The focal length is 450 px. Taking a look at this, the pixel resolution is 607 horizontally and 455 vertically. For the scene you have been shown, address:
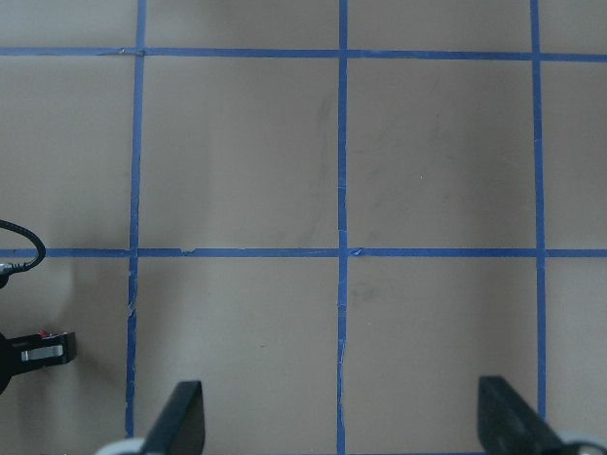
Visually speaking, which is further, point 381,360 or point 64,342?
point 381,360

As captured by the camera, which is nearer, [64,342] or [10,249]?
[64,342]

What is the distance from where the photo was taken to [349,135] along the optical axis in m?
0.536

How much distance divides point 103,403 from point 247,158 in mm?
327

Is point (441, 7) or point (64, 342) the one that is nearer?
point (64, 342)

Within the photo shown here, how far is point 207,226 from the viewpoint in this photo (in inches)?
20.77

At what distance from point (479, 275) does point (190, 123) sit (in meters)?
0.385

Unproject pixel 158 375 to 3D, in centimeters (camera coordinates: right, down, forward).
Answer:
(-16.7, 17.0, 51.9)

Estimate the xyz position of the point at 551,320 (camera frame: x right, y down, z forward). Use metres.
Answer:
(0.294, 0.109, 0.534)

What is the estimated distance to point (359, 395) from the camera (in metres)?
0.525

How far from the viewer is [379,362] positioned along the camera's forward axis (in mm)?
527

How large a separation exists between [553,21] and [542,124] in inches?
5.04

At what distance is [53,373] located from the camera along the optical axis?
51.6 cm

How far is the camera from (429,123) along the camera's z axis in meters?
0.539

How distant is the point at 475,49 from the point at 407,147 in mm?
147

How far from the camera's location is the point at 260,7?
0.540 meters

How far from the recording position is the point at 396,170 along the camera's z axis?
21.10 inches

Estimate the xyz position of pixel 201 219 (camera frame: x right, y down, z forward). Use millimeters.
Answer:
(-119, -9, 528)

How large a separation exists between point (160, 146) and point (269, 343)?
0.263 m

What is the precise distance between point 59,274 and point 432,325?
436mm

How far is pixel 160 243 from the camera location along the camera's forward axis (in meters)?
0.525
